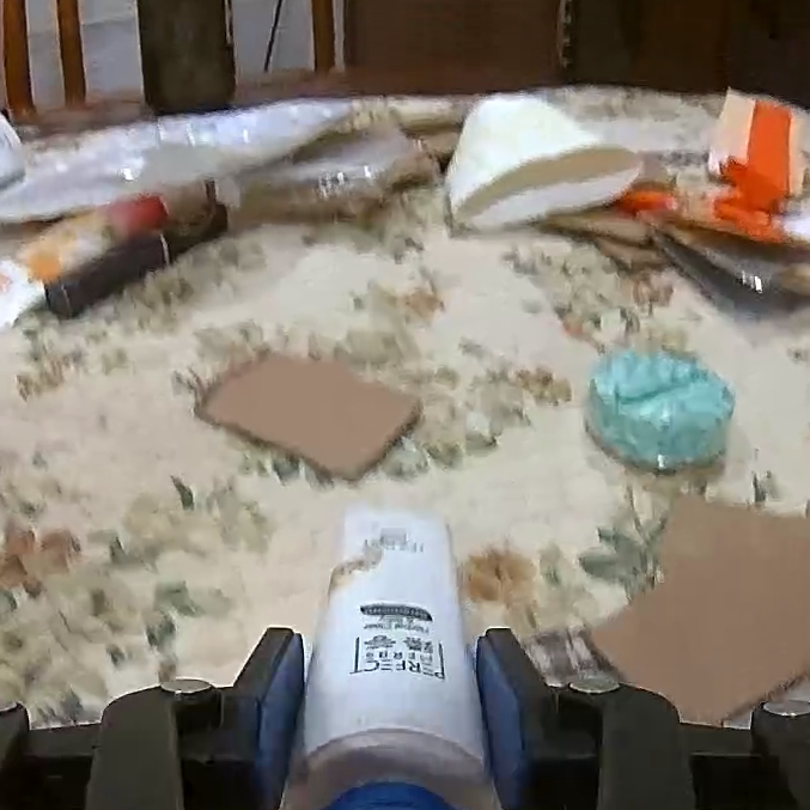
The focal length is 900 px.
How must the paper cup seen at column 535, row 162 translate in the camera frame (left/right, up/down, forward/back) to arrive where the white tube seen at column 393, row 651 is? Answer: 0.063 meters left, 0.151 meters down, 0.263 meters back
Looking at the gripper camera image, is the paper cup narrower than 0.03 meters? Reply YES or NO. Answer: NO
